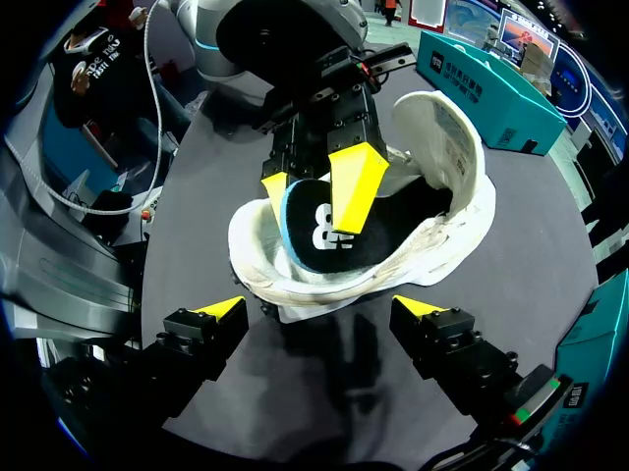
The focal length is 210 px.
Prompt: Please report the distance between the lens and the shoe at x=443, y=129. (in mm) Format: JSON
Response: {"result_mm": 89}

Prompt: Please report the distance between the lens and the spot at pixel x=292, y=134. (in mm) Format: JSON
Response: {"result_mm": 123}

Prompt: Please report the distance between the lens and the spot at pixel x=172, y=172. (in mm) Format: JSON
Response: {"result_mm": 298}

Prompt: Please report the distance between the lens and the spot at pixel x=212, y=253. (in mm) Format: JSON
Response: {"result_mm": 224}

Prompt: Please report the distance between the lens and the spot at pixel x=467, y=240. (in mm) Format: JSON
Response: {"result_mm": 161}

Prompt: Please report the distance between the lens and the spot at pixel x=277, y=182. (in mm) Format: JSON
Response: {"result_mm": 117}

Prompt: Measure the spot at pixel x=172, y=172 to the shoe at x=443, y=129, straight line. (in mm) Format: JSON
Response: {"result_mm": 393}

